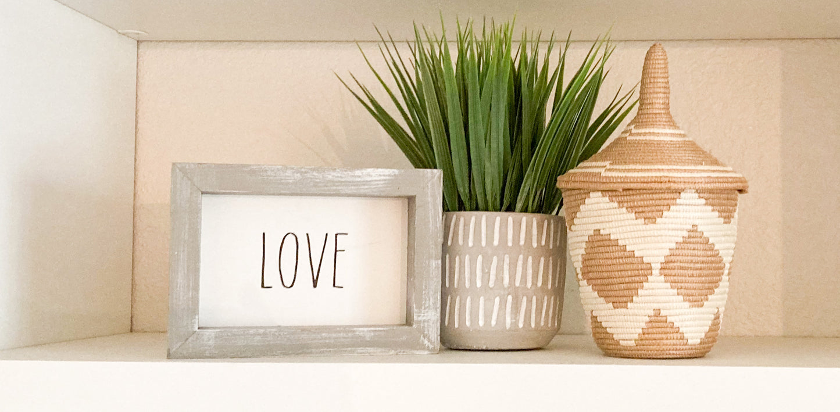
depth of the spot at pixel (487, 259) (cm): 92.3
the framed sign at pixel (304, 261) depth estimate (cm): 90.2
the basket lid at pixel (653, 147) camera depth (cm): 88.4
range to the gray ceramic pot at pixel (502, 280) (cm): 92.2
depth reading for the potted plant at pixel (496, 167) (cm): 93.4
